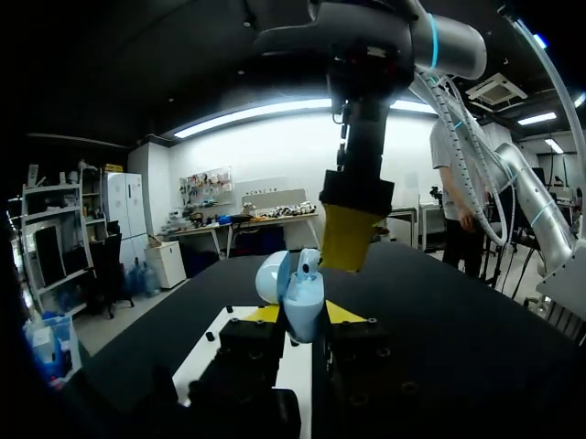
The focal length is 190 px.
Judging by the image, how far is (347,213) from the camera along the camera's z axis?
93 mm

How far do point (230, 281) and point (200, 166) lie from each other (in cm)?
339.2

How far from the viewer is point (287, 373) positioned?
0.16 meters

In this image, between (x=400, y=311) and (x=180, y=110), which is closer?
(x=400, y=311)

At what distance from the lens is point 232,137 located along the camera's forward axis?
118.00 inches

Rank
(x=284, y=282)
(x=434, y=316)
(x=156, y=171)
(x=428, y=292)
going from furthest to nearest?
(x=156, y=171), (x=428, y=292), (x=434, y=316), (x=284, y=282)

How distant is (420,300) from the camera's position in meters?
0.27

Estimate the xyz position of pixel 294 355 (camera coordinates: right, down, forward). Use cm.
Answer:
(-1.4, 14.7, 19.3)

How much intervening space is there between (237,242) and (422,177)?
10.705 feet

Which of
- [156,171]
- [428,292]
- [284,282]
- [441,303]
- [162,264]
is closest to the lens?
[284,282]

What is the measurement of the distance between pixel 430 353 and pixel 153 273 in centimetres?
288.0

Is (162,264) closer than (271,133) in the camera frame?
Yes

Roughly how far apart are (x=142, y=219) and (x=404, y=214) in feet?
13.46

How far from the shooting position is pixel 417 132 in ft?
9.18

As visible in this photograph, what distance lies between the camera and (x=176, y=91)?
2.13 meters

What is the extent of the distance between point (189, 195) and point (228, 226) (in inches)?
47.12

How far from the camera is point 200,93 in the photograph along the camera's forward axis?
2359 mm

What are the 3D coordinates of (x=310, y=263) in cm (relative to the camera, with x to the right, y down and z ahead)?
(0.3, 2.3, 12.9)

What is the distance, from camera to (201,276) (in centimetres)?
51.0

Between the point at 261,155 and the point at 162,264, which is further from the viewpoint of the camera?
the point at 261,155

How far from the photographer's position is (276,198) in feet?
9.91

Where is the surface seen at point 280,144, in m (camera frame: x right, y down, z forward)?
(-0.435, -1.450, 3.004)

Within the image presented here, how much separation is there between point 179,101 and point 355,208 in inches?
158.11
